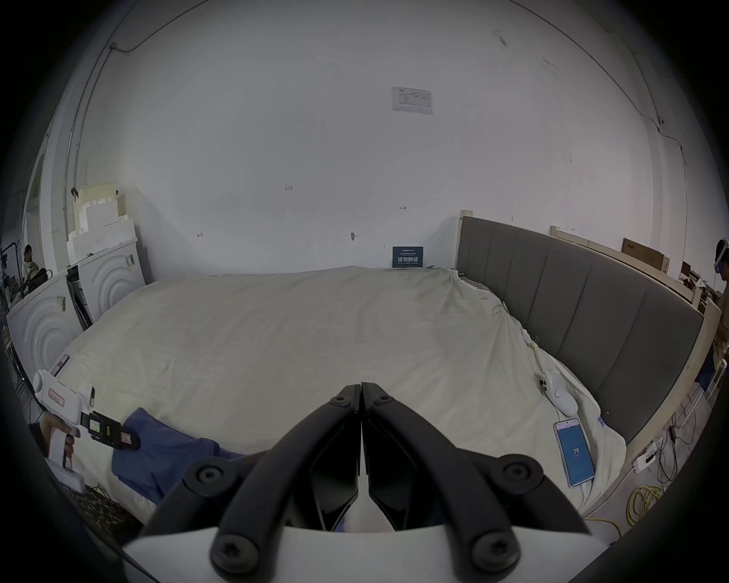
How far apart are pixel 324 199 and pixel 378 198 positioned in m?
0.29

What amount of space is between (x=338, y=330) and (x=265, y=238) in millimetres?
827

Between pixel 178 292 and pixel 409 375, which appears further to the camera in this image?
pixel 178 292

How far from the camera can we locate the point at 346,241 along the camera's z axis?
45.94 inches

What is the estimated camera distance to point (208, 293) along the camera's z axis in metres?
0.85

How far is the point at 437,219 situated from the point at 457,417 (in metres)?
1.05

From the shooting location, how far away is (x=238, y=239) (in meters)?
1.12

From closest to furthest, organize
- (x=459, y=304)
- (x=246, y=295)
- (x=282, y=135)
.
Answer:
(x=459, y=304), (x=246, y=295), (x=282, y=135)

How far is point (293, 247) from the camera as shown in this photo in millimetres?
1163

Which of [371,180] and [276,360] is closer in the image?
[276,360]

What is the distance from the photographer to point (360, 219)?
3.693 feet

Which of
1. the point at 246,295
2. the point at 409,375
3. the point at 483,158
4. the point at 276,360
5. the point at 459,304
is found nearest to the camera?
the point at 409,375

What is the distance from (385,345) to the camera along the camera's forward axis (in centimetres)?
55.3

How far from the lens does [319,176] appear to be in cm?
102.1

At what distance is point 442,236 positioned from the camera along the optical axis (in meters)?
1.18

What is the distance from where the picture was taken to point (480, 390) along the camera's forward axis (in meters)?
0.39

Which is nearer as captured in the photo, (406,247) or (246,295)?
(246,295)

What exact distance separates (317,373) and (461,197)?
3.822 ft

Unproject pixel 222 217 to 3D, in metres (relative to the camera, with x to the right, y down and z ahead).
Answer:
(-0.852, -0.447, 1.060)

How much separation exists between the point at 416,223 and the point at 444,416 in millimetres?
1016

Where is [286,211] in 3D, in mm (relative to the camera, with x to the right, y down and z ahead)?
(-432, -444, 1082)

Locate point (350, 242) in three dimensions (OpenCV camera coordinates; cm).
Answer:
(-8.1, -27.3, 117.2)

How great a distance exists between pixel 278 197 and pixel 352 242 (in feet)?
1.60
